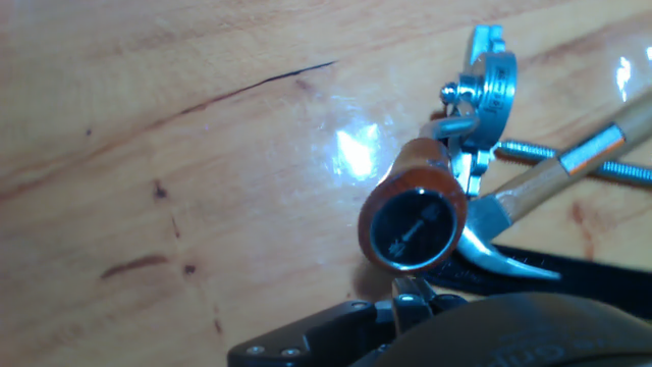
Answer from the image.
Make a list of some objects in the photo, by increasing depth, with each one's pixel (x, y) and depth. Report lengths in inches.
1. wooden handled metal tool: [415, 218]; 7.4 in
2. wooden handled metal tool: [488, 216]; 14.6 in
3. threaded metal rod: [614, 171]; 15.5 in

